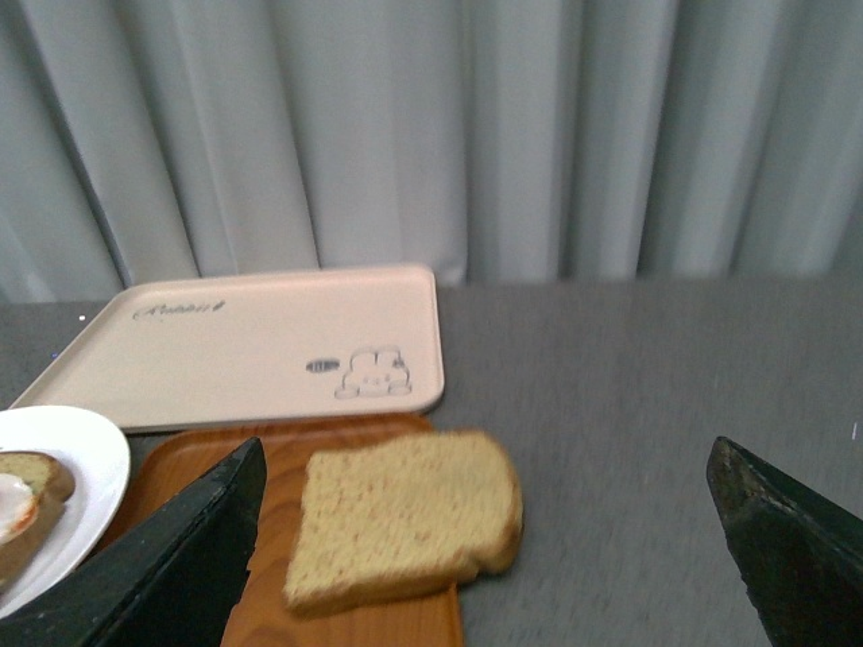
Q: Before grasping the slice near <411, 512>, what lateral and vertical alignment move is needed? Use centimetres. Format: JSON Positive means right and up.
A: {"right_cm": -2.1, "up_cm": -19.4}
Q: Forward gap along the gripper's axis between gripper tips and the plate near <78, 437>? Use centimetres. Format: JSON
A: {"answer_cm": 23.0}
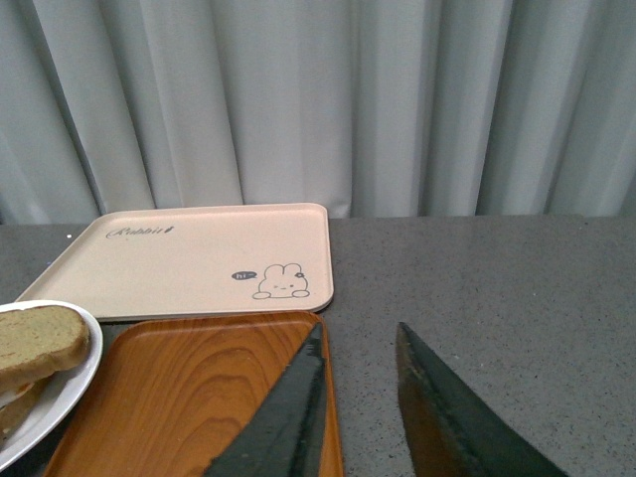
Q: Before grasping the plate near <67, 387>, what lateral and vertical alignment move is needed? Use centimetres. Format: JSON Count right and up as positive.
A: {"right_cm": -23.2, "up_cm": -21.5}
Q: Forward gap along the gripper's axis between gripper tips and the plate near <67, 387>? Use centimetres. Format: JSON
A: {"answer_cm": 16.1}
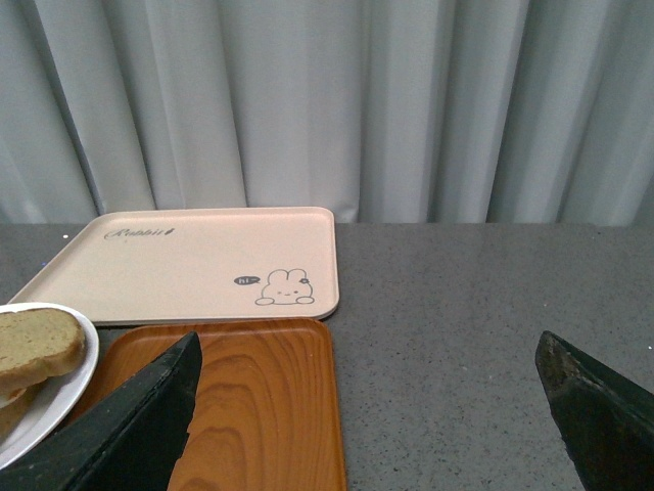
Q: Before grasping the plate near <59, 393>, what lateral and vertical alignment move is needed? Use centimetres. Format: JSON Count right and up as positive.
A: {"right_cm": -23.7, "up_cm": -20.8}
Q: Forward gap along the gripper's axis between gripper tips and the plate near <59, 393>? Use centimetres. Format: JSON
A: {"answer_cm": 16.0}
